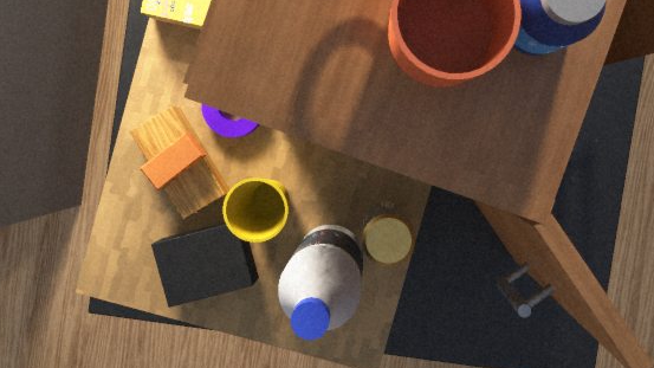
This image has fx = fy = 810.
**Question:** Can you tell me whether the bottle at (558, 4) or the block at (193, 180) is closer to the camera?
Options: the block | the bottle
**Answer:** the bottle

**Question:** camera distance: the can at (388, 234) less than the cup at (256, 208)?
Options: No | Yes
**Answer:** Yes

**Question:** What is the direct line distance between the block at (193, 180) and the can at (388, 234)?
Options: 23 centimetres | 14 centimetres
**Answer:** 23 centimetres

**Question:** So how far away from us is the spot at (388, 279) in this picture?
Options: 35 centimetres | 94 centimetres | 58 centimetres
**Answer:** 94 centimetres

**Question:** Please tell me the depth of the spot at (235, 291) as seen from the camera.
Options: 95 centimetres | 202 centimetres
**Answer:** 95 centimetres

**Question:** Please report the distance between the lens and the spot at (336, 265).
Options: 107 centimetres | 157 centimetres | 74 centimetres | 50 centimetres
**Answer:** 74 centimetres

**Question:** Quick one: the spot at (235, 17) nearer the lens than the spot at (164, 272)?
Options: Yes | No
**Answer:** Yes

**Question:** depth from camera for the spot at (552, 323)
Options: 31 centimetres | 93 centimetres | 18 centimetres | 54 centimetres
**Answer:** 93 centimetres

